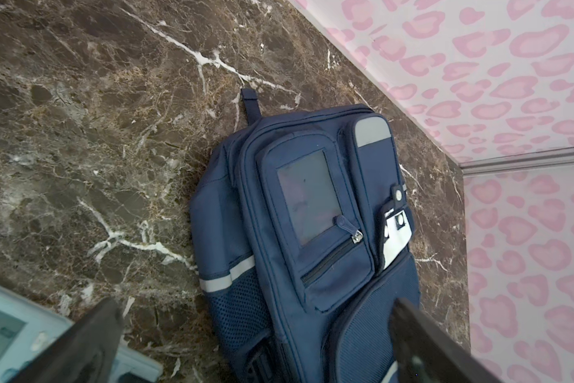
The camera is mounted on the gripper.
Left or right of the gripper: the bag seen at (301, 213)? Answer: right
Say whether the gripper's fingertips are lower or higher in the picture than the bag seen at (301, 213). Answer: lower
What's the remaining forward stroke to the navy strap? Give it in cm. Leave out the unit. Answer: 32.3
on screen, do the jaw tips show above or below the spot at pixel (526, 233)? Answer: below
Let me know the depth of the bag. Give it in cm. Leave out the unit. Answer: 29.5
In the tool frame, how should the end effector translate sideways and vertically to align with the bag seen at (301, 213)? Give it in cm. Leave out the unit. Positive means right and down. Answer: (5.6, 9.6)
